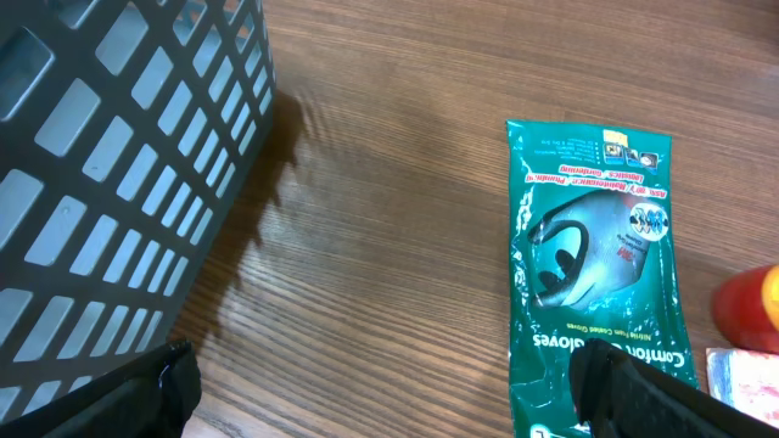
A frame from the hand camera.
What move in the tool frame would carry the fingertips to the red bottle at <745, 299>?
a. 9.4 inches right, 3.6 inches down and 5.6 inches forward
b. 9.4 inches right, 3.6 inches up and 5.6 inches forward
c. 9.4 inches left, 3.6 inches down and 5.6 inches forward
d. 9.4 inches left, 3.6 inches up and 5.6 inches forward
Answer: a.
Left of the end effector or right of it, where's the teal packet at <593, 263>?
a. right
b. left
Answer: a.
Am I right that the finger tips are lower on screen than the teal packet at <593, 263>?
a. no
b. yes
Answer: b.
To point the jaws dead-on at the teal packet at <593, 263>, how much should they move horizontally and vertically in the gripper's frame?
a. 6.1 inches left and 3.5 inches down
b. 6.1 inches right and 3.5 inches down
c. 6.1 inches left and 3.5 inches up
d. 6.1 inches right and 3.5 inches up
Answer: b.
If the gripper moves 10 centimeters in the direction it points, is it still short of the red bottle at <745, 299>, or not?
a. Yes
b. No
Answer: a.
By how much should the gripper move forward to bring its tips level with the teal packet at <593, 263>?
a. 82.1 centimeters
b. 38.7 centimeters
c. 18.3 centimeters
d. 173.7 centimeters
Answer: c.
